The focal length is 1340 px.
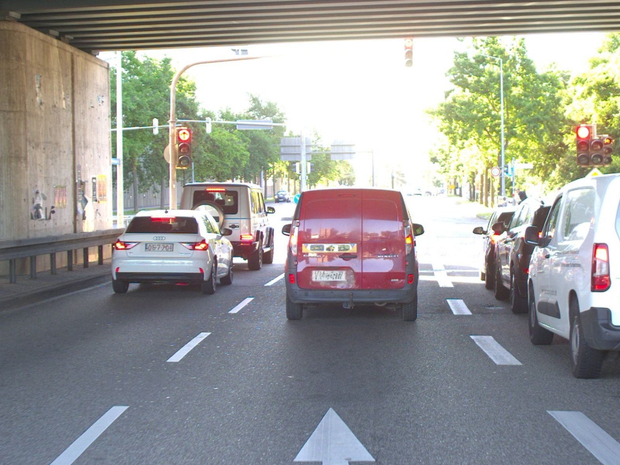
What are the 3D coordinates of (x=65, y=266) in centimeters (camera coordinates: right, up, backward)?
(-464, -64, -2544)

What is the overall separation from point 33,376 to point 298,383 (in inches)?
95.8

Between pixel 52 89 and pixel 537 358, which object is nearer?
pixel 537 358

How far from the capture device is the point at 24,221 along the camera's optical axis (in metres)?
25.1

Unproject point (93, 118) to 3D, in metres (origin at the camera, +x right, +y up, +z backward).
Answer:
(-4.82, 2.51, -29.92)

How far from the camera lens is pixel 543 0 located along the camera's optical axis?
24750 millimetres

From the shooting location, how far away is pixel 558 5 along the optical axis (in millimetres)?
25454

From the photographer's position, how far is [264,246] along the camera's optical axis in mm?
29389

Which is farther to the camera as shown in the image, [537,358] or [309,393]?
[537,358]

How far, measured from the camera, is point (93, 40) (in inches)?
1203

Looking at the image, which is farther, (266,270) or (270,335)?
(266,270)

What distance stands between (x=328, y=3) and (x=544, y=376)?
1423 centimetres

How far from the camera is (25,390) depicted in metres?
11.3

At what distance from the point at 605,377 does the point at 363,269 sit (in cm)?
596

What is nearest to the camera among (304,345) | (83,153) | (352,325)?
(304,345)

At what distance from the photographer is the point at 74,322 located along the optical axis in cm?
1746

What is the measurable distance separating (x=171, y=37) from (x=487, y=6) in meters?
7.90

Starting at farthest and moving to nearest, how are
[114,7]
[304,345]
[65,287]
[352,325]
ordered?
[114,7], [65,287], [352,325], [304,345]

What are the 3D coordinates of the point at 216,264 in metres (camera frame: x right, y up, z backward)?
(-1.55, -0.53, -22.30)

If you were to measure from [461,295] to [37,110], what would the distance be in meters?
8.78

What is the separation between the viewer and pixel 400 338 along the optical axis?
1592cm

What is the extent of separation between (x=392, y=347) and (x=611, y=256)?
4.07m

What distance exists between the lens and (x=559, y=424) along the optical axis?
9.63m
